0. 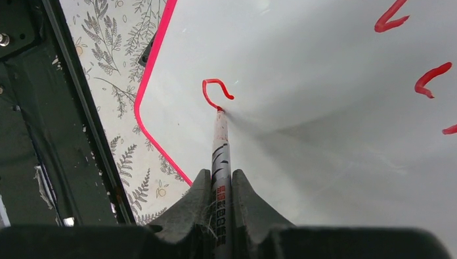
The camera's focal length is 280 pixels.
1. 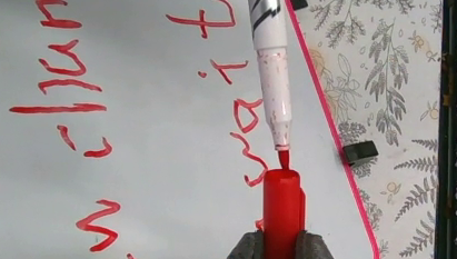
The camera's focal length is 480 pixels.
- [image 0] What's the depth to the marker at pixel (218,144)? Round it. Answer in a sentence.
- The camera is separated from the marker at pixel (218,144) by 16 cm.
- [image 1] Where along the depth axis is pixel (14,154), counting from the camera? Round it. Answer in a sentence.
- The depth at pixel (14,154) is 21 cm.
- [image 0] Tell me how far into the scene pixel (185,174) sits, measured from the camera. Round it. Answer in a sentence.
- The range from the camera to pixel (185,174) is 27 cm.
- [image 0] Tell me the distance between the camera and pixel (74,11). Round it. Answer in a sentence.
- Measured from the camera, pixel (74,11) is 30 cm away.
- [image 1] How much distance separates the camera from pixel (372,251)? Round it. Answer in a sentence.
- Pixel (372,251) lies at roughly 34 cm from the camera.
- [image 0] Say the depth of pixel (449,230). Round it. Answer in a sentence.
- Pixel (449,230) lies at roughly 14 cm from the camera.
